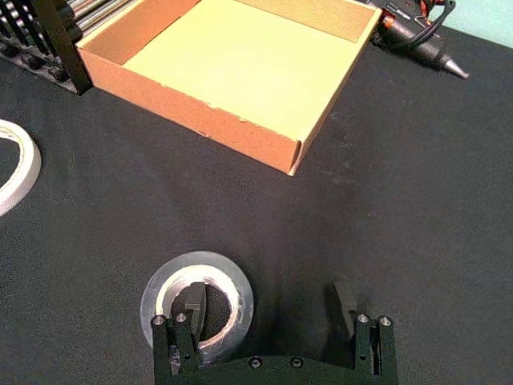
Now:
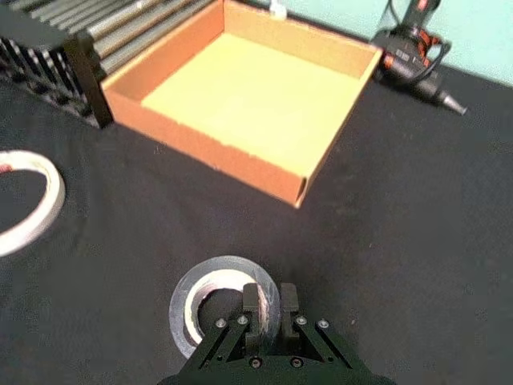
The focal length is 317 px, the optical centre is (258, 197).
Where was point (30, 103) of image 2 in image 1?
[1, 67]
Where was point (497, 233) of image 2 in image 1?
[500, 201]
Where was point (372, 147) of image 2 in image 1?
[370, 114]
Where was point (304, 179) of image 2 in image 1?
[299, 144]
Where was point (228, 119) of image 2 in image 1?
[217, 85]
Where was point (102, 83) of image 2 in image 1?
[77, 44]
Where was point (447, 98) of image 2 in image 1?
[449, 62]
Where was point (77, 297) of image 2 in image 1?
[56, 273]
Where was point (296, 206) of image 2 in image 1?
[290, 174]
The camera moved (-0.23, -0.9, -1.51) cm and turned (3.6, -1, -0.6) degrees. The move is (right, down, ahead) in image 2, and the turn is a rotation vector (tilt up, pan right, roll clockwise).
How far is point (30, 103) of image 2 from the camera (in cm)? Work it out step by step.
In image 1: (1, 67)
Lens distortion: small
Without the rotation = (1, 67) rotated by (-3.6, 1, 0.6) degrees = (17, 89)
Parallax in y = 89 - 103 = -14 px
Pixels from centre = 89 - 197 = -108 px
Depth = (focal length * move down - pixels from centre * move ahead) / parallax = (317 * (-0.9) - (-108) * (-1.51)) / (-14) = (-285.3 - 163.08) / (-14) = -448.38 / (-14) = 32.0 cm
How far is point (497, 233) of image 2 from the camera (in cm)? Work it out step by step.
In image 1: (500, 201)
Lens distortion: small
Without the rotation = (500, 201) rotated by (-3.6, 1, 0.6) degrees = (509, 224)
Parallax in x = 509 - 497 = 12 px
Pixels from centre = 509 - 258 = 251 px
Depth = (focal length * move right - pixels from centre * move ahead) / parallax = (317 * (-0.23) - 251 * (-1.51)) / 12 = (-72.91 - (-379.01)) / 12 = 306.1 / 12 = 25.5 cm
